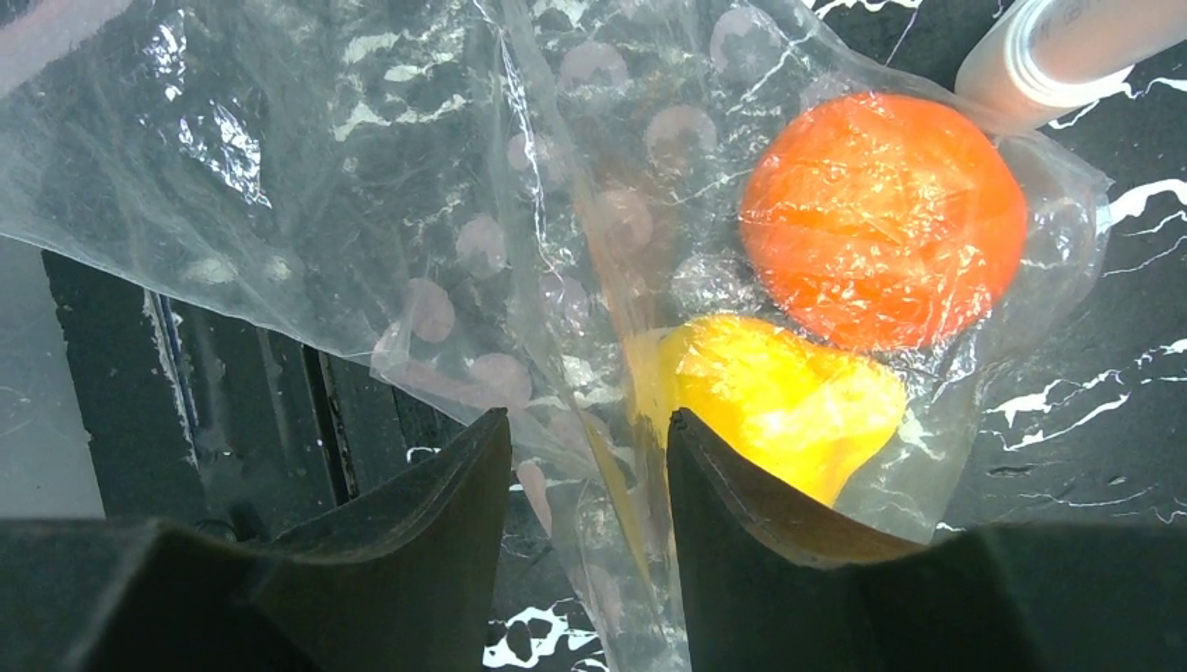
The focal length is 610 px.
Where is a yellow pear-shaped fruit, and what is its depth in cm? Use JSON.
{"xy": [801, 402], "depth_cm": 18.3}
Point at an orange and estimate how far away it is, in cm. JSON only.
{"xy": [883, 209], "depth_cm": 17.4}
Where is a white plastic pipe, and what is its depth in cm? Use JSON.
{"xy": [1057, 55], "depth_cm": 15.5}
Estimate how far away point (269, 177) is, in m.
0.261
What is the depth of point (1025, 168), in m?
0.198
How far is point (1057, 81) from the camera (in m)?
0.162
